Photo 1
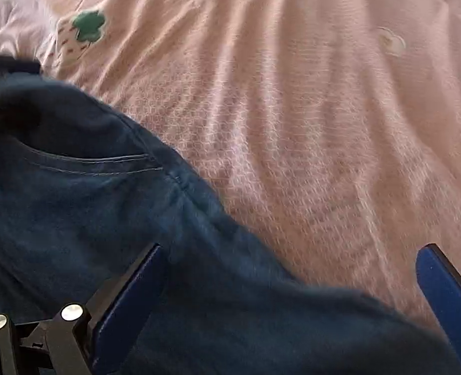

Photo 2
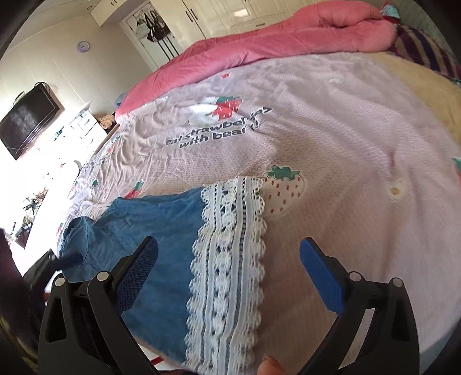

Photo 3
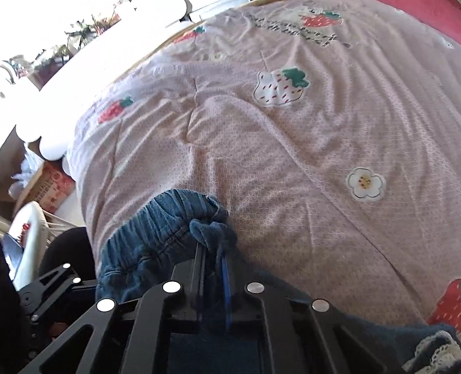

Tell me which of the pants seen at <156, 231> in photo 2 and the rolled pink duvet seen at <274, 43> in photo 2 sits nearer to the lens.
the pants
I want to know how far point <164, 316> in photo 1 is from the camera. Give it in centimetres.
roughly 12.0 centimetres
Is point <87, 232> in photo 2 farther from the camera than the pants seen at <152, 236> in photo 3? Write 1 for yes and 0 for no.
1
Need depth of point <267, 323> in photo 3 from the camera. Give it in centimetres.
roughly 5.7 centimetres
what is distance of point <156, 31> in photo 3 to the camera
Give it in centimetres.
roughly 92.3 centimetres
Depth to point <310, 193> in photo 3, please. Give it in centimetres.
roughly 16.4 centimetres
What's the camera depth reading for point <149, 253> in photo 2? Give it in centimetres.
roughly 9.4 centimetres
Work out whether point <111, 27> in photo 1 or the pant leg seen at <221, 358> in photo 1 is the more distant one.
point <111, 27> in photo 1
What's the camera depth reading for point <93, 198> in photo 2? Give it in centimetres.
roughly 45.0 centimetres
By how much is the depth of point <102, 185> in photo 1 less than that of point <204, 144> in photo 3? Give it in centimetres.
8.1 centimetres
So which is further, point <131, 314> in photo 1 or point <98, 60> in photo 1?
point <98, 60> in photo 1
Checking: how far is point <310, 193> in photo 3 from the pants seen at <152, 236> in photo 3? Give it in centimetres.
roughly 12.4 centimetres
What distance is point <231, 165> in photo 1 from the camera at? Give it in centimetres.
roughly 16.1 centimetres
